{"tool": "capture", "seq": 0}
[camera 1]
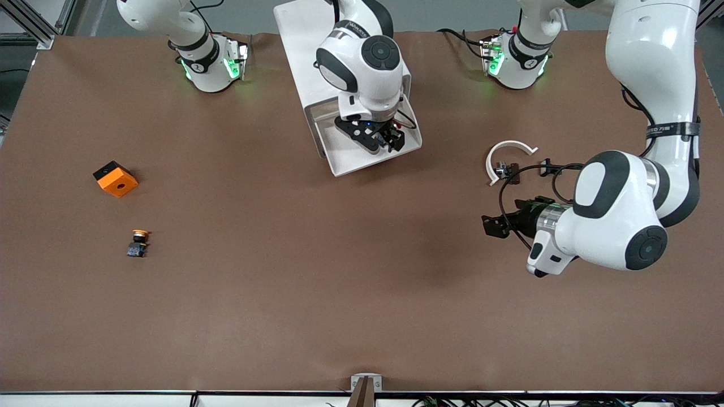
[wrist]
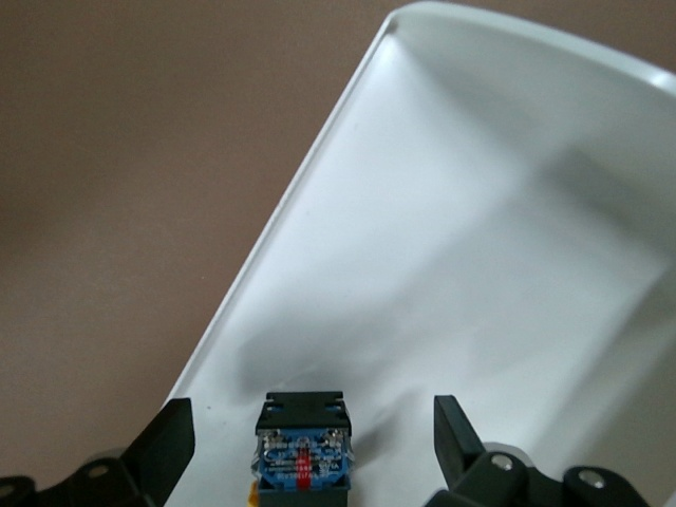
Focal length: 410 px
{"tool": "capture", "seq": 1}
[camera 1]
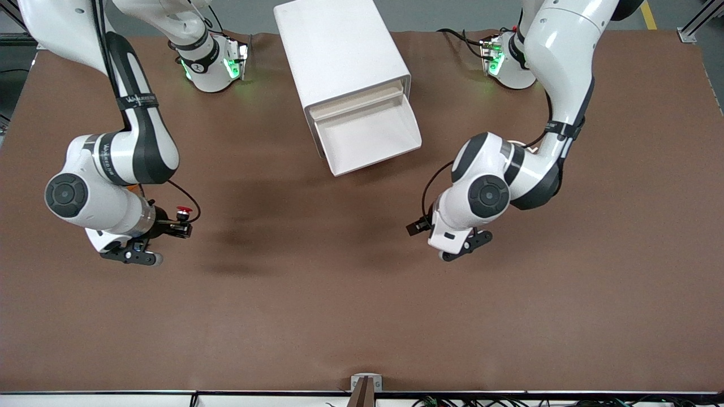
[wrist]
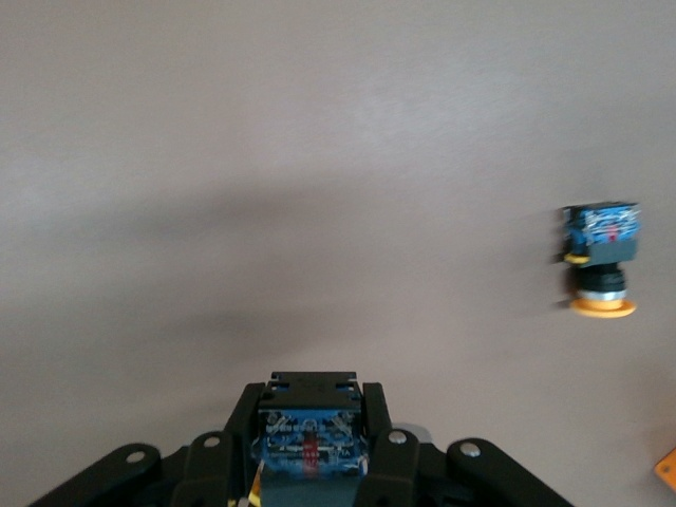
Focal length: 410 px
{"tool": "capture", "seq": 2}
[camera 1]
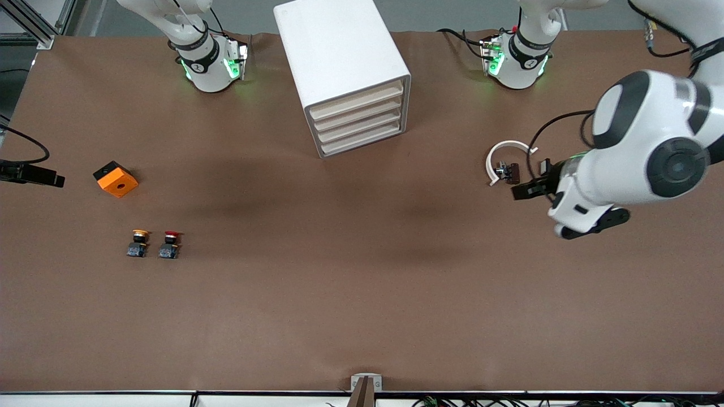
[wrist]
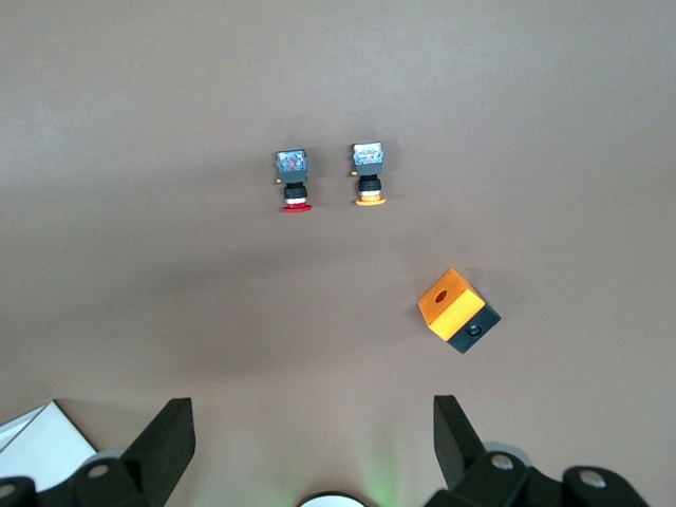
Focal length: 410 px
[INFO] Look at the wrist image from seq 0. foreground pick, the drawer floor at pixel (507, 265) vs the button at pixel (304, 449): the button
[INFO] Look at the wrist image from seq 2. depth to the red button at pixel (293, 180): 0.51 metres
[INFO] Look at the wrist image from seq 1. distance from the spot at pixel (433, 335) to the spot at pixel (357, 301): 0.06 metres
